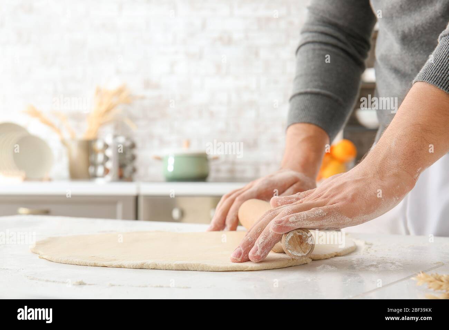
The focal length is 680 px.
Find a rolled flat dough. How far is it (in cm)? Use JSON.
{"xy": [168, 251], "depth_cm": 81.3}
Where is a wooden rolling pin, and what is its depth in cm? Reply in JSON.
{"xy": [288, 240], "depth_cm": 74.9}
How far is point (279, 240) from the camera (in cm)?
75.6
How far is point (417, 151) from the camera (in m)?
0.759
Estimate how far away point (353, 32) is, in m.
1.148
